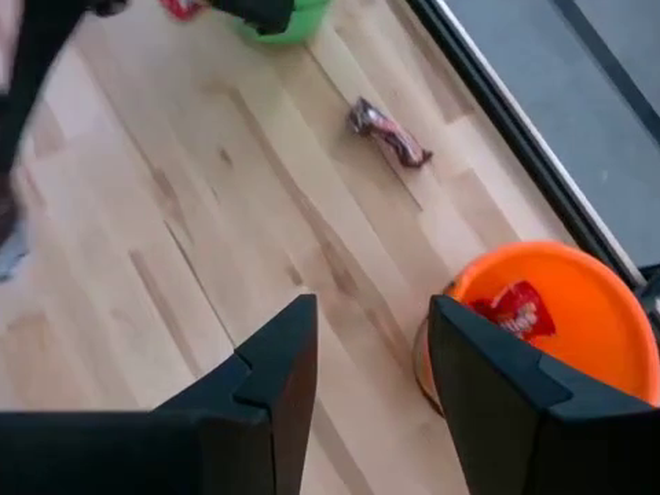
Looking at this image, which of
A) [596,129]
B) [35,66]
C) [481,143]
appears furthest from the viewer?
[596,129]

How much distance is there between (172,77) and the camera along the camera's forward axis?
477 millimetres

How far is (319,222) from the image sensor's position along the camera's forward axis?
45.5 cm

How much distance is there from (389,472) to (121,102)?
0.449m

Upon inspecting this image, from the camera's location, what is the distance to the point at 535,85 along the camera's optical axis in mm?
1486

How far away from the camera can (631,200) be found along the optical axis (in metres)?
1.421

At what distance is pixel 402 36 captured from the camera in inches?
20.11

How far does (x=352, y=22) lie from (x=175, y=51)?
20.0 cm

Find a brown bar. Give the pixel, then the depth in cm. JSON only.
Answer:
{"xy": [388, 134], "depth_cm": 45.4}

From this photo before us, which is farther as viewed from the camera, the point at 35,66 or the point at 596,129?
the point at 596,129

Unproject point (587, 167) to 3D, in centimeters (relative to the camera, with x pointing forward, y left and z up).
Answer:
(143.0, -84.1, 26.2)

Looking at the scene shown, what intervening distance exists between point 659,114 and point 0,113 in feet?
6.237

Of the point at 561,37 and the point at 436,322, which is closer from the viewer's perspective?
the point at 436,322

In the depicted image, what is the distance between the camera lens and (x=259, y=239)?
17.53 inches

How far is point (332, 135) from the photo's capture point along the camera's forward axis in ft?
1.564

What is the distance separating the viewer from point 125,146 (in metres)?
0.455

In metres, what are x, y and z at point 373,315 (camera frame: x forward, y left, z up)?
(0.437, -0.042, -0.066)

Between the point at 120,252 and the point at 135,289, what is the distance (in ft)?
0.129
